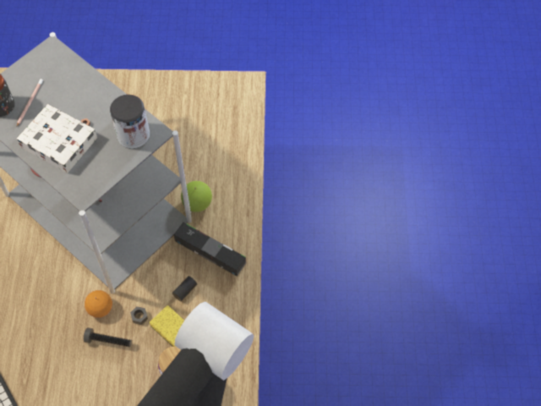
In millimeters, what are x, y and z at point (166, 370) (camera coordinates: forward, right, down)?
(1546, -186, 301)

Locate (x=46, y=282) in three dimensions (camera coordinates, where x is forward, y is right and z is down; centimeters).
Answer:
(223.2, -57.9, 20.7)

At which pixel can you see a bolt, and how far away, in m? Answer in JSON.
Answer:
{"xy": [105, 338], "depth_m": 2.132}

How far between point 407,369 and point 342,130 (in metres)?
0.933

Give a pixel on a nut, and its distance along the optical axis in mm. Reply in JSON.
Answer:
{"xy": [135, 312], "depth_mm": 2181}

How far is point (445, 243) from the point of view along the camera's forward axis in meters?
2.981

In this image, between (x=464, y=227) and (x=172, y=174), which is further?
(x=464, y=227)

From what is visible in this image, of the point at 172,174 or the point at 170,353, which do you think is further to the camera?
the point at 172,174

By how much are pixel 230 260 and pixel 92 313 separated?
370 millimetres

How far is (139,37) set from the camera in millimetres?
3421

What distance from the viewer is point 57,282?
7.328 ft

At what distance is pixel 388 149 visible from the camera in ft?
10.396

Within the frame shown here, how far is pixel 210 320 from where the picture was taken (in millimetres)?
1544

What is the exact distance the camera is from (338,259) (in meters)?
2.949

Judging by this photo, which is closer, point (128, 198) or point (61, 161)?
point (61, 161)

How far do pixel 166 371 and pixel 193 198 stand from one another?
79.6 cm

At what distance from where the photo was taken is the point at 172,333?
213.8 cm

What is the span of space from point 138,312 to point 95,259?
0.627 ft

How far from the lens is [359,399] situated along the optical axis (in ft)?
8.892
